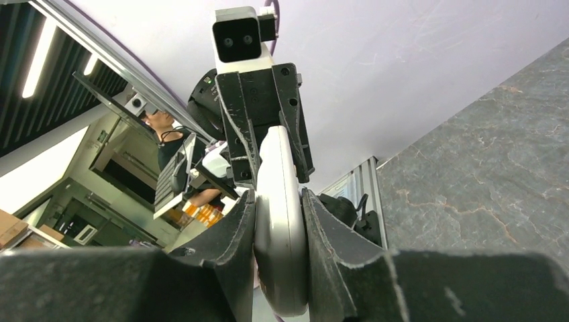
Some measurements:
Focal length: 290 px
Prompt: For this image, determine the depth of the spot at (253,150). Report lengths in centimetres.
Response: around 21 centimetres

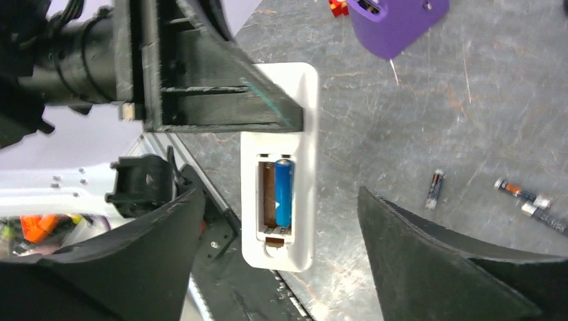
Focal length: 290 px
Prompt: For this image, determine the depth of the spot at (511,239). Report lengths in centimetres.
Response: around 26 centimetres

